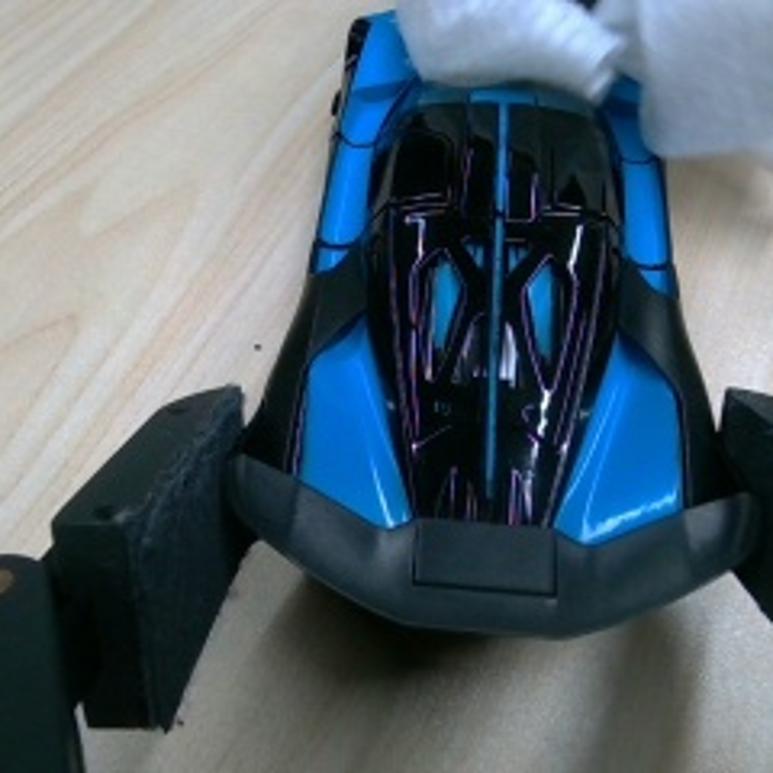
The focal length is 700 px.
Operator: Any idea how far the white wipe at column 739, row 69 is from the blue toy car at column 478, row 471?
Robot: approx 8cm
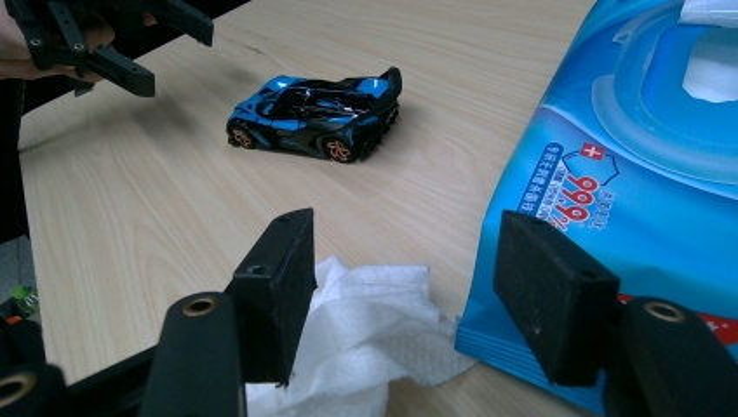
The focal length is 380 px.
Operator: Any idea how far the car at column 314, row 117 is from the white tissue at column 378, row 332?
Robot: approx 16cm
